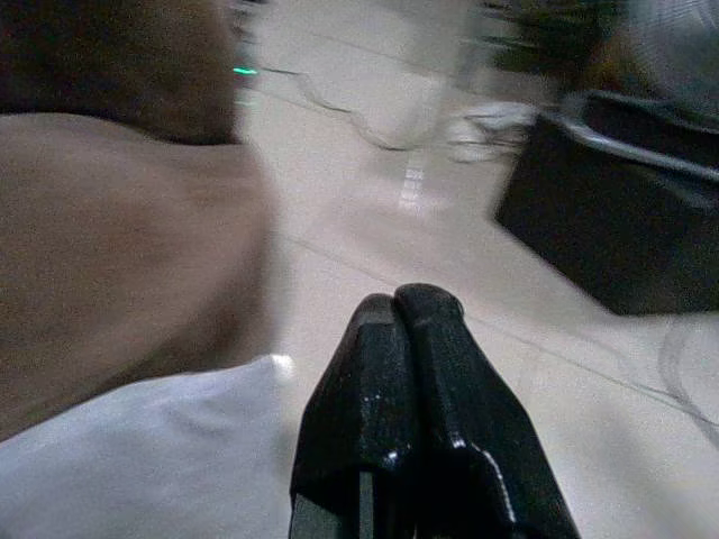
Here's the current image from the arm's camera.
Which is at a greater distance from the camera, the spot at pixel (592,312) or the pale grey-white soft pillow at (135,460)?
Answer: the spot at pixel (592,312)
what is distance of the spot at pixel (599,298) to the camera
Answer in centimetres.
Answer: ~106.6 centimetres
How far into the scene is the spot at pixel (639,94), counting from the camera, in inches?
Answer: ~37.5 inches
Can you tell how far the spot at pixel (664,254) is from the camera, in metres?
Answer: ~0.899 metres
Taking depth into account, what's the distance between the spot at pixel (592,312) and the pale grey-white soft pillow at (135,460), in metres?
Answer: ~0.966 metres
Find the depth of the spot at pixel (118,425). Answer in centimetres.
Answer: ~39.6 centimetres
